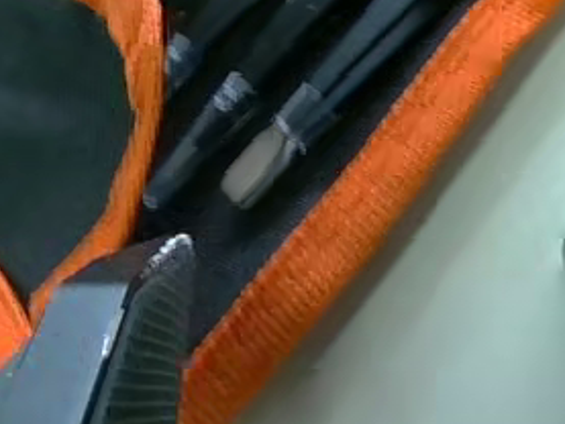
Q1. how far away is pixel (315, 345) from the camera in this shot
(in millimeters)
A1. 107 millimeters.

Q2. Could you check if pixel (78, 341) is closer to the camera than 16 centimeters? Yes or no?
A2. Yes.

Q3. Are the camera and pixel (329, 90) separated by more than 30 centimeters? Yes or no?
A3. No.

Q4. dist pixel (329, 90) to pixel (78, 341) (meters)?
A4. 0.057 meters.

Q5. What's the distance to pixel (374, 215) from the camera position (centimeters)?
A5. 10.6 centimeters.

